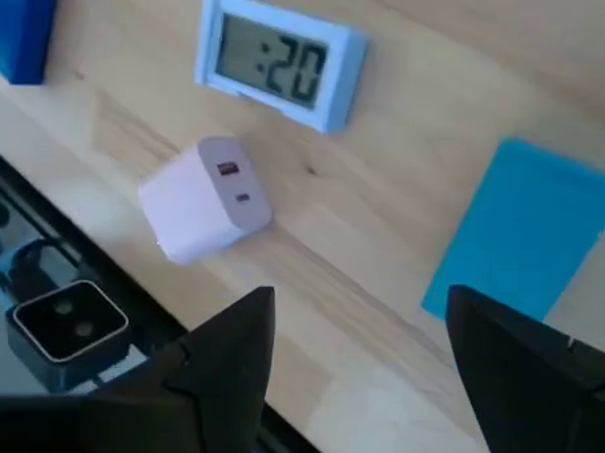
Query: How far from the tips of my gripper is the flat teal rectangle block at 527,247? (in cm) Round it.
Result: 5
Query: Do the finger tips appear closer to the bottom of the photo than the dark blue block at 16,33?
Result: yes
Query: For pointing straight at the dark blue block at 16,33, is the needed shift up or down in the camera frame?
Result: up
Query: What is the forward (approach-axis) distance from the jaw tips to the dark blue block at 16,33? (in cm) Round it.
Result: 15
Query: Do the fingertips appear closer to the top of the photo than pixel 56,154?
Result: no
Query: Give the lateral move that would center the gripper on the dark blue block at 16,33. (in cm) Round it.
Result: left by 17
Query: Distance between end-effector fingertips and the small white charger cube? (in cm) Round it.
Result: 9
